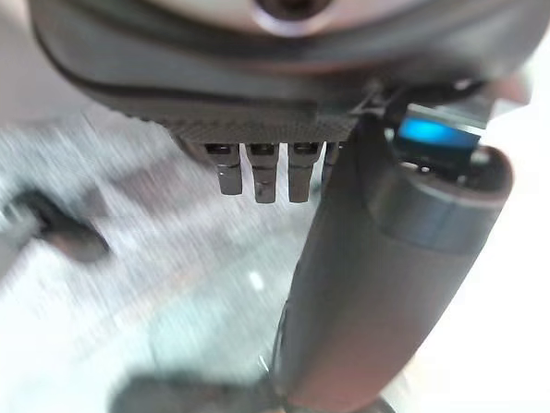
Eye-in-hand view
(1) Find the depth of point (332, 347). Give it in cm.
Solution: about 8.2 cm
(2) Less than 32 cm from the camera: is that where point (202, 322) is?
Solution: nope
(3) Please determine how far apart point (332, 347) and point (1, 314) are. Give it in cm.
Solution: about 77.0 cm
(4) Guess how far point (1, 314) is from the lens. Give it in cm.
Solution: about 57.6 cm
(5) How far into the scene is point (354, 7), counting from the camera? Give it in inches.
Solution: about 1.7 in
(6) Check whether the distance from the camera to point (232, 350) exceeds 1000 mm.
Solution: nope
